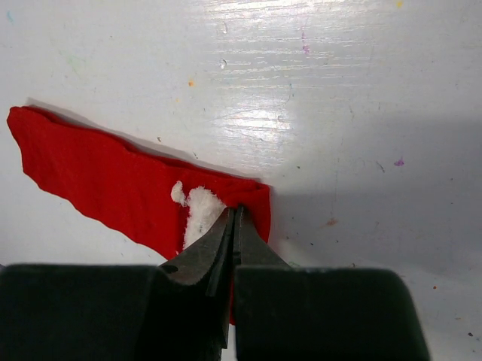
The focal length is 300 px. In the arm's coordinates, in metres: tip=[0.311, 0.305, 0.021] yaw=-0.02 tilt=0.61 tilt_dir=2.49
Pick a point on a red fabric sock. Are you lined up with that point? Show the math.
Red fabric sock: pixel (117, 184)
Where the gripper would land if lowered vertically: (248, 204)
Gap right in the image ≈ -0.100 m
Gap up in the image ≈ -0.015 m, after correcting for the viewing angle (in raw pixels, the point is above the landing spot)
Image right, in the arm's axes = (cos(yaw), sin(yaw)) = (cos(-0.02), sin(-0.02)) = (1.000, -0.020)
Image up, in the arm's axes = (-sin(yaw), cos(yaw)) = (0.020, 1.000)
Move = gap right × image right + gap up × image up = -0.100 × (1.000, -0.020) + (-0.015) × (0.020, 1.000) = (-0.100, -0.013) m
New position = tip + move = (0.311, 0.305) + (-0.100, -0.013) = (0.211, 0.292) m
Length of the move = √((-0.100)² + (-0.013)²) = 0.101 m
Lined up (within 0.02 m)? 0.101 ≥ 0.02, so no
